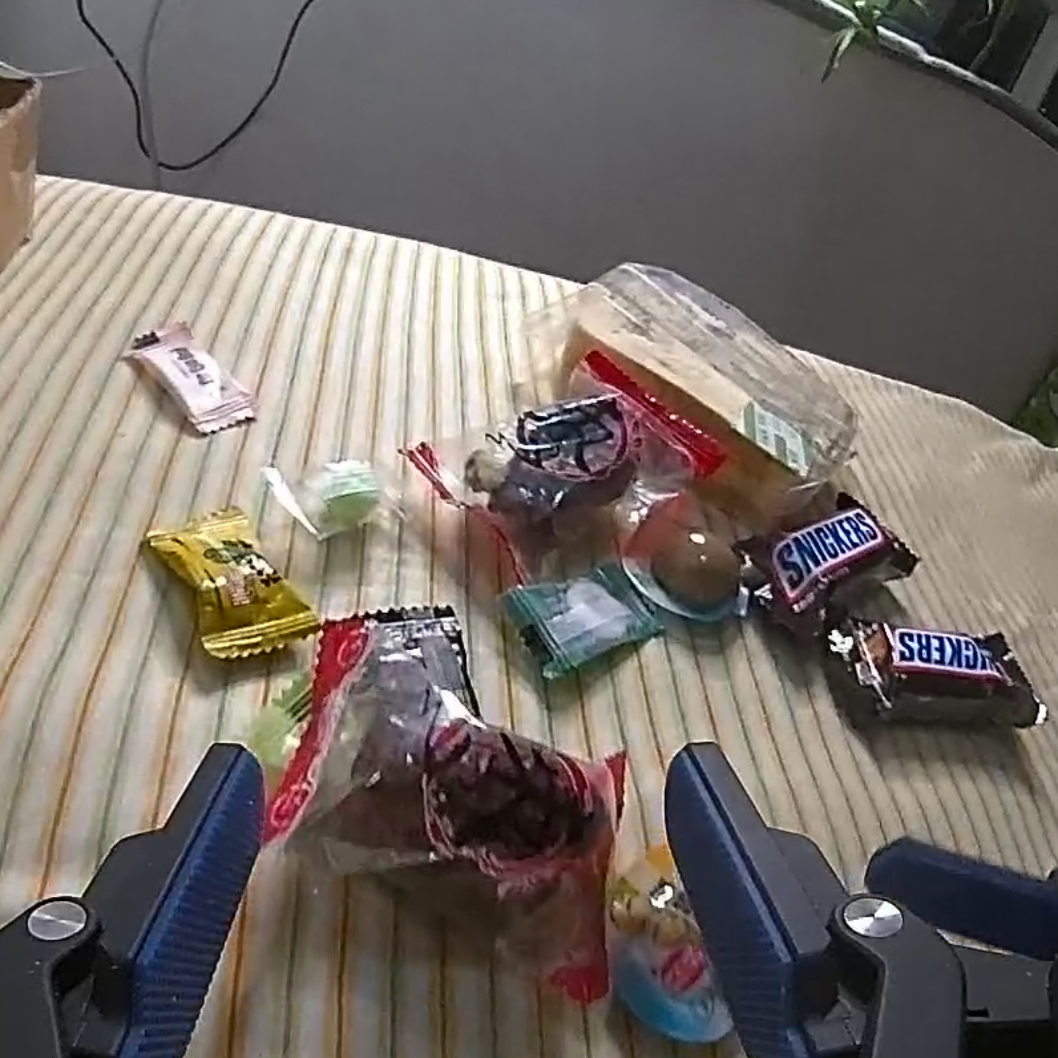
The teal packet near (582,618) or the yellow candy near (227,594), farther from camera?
The teal packet is further away.
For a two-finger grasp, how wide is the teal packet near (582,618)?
Roughly 0.9 in.
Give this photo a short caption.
Assorted wrapped snacks before a gripper
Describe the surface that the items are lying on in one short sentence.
They are lying on a cream cloth with thin coloured stripes.
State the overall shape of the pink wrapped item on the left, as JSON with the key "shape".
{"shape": "rectangular"}
